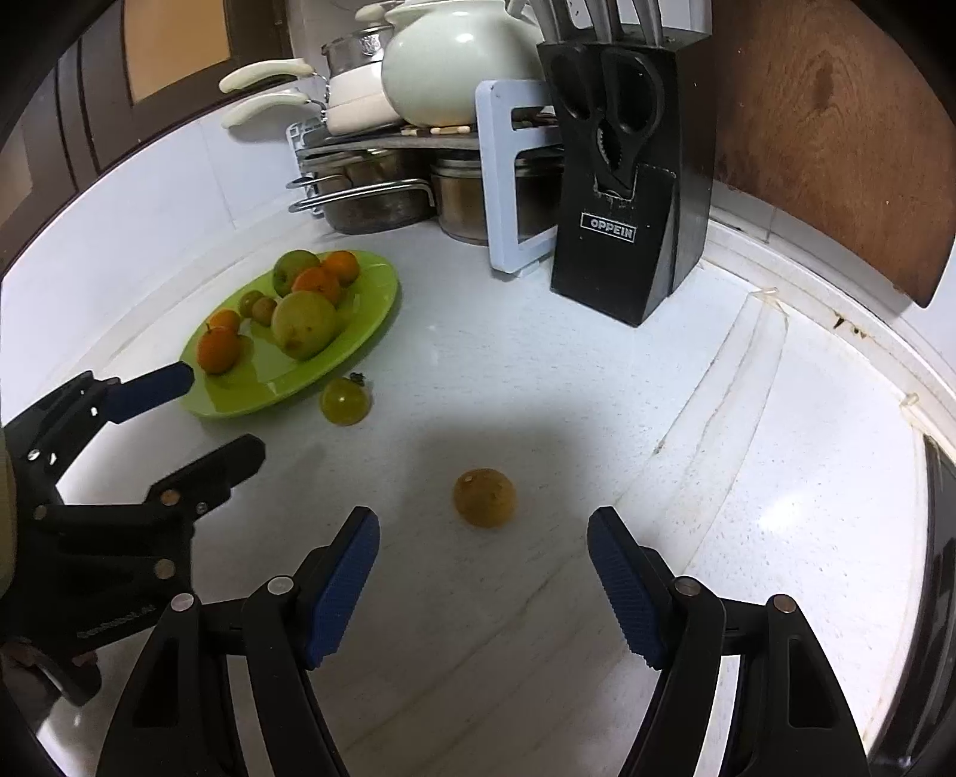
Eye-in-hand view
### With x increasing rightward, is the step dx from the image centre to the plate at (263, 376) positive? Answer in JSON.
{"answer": "no"}

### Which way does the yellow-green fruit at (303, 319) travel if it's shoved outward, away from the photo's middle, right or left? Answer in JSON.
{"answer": "left"}

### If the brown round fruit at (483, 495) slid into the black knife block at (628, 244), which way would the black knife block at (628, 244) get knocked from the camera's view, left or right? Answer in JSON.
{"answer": "right"}

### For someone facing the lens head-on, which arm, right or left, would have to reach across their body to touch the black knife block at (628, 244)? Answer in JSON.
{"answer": "right"}

